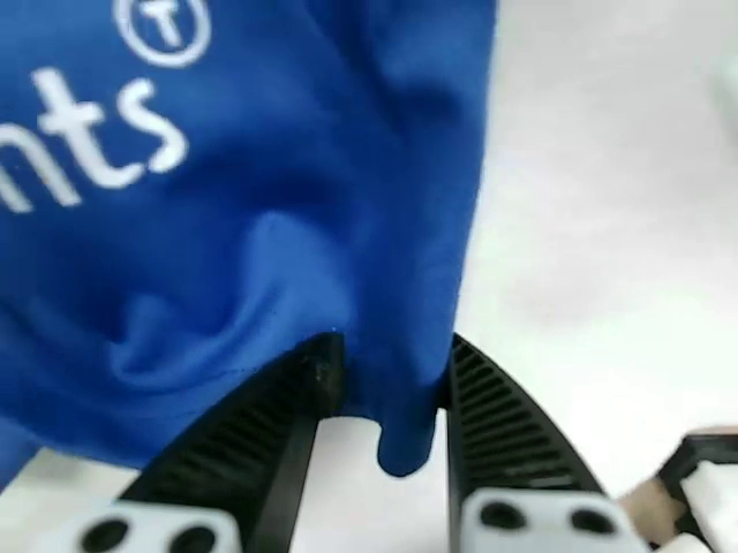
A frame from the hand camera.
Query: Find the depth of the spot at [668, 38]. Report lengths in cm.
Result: 10.0 centimetres
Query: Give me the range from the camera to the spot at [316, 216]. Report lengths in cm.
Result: 11.2 centimetres
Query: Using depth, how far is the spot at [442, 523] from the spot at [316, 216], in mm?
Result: 104 millimetres
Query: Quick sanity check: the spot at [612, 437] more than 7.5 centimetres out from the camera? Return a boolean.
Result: true
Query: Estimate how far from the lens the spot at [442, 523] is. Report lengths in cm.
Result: 15.7 centimetres
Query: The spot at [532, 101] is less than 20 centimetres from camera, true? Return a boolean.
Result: true
